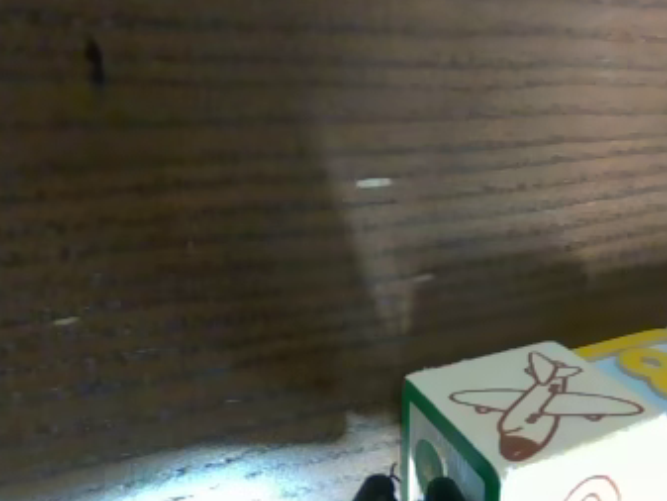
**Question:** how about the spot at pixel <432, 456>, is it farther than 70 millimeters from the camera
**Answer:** yes

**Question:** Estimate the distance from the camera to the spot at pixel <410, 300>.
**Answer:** 103 millimeters

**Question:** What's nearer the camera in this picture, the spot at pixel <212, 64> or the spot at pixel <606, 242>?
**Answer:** the spot at pixel <212, 64>

